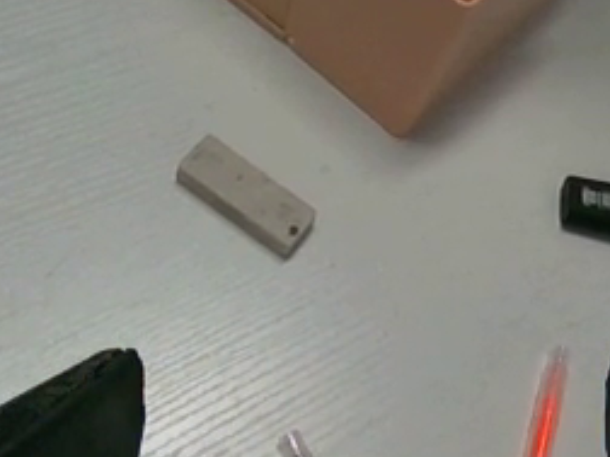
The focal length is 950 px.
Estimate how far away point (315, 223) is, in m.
0.384
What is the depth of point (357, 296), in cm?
37.6
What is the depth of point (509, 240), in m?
0.408
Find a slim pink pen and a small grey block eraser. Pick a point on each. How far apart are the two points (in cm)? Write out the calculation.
Slim pink pen: pixel (548, 409), depth: about 37.4 cm
Small grey block eraser: pixel (219, 175), depth: about 37.0 cm
Difference across the image: about 15.8 cm
Depth difference = 37.4 - 37.0 = 0.4 cm
Straight-line distance = sqrt(difference across the image^2 + depth difference^2) = sqrt(15.8^2 + 0.4^2) = 15.8 cm
